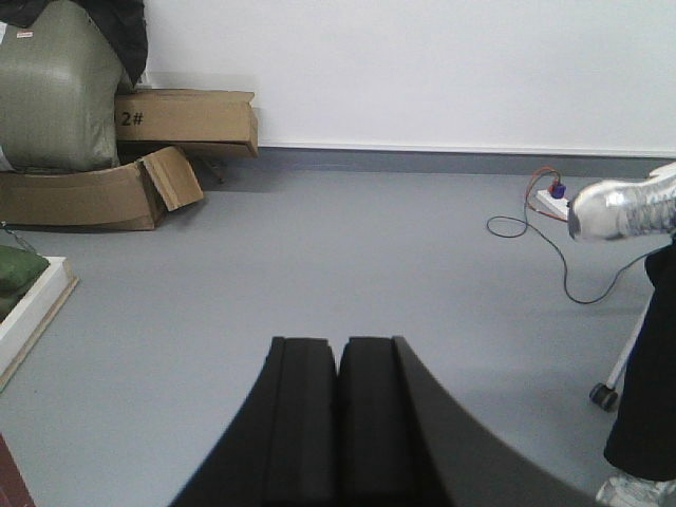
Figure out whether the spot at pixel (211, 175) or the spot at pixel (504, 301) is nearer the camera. the spot at pixel (504, 301)
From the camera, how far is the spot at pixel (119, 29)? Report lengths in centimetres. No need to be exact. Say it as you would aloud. one hundred ninety centimetres
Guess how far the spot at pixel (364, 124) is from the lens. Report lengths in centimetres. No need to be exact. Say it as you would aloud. two hundred thirty centimetres
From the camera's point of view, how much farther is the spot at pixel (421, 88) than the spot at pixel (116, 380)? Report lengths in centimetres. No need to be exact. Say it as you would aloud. eighty-seven centimetres
